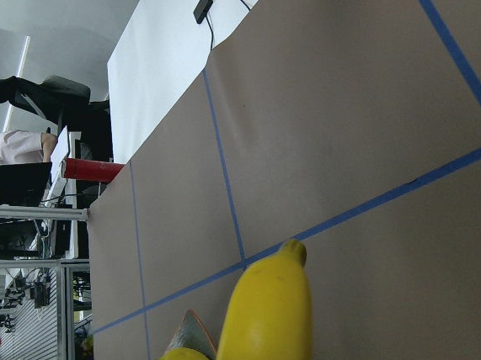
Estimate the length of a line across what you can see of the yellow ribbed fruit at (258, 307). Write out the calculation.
True size ≈ 3.3 cm
Edge pixels: (228, 307), (310, 307)
Apparent size = 310 - 228 = 82 px
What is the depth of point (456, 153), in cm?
37.6
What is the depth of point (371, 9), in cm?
47.1
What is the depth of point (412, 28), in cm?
42.5
